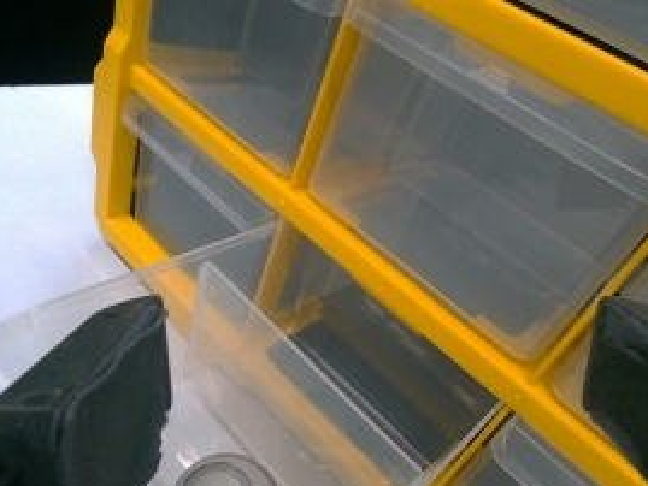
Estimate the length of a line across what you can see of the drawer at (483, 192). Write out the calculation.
True size: about 11.1 cm
Edge pixels: (336, 110), (616, 266)
Apparent size = sqrt((616 - 336)^2 + (266 - 110)^2) = 321 px
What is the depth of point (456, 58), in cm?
15.6
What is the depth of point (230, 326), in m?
0.207
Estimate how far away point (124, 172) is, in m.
0.307
